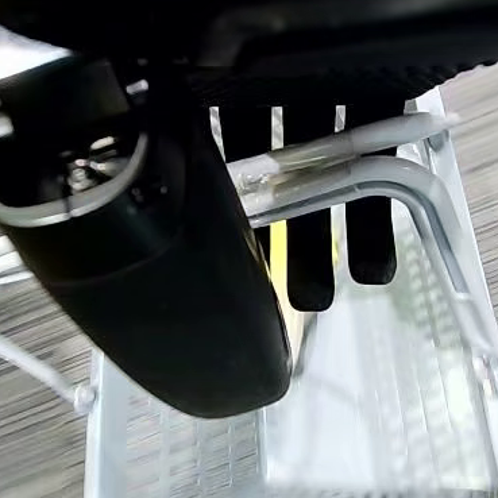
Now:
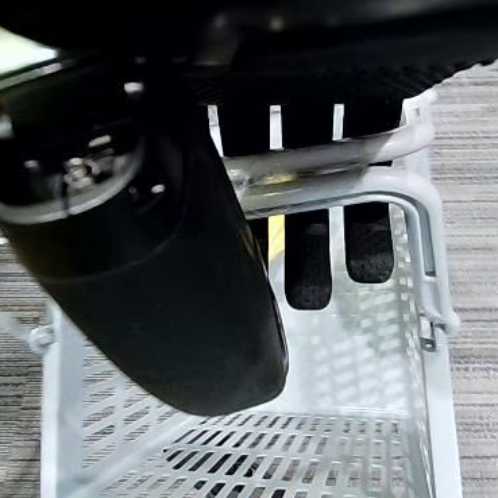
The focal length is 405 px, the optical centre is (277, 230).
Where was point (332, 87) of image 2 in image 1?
on the gripper
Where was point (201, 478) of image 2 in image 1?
hidden
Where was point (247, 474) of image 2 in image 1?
hidden
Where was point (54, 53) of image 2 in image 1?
on the gripper
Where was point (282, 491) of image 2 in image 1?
hidden
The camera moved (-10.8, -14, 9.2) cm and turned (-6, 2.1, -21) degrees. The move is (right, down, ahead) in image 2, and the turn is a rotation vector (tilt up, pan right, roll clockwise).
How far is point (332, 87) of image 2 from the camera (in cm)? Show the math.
Match in image 1: it moves with the camera, so can't triangulate
Depth: about 6.5 cm
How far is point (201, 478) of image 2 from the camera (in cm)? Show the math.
Match in image 1: hidden, so can't triangulate
Depth: about 29.8 cm
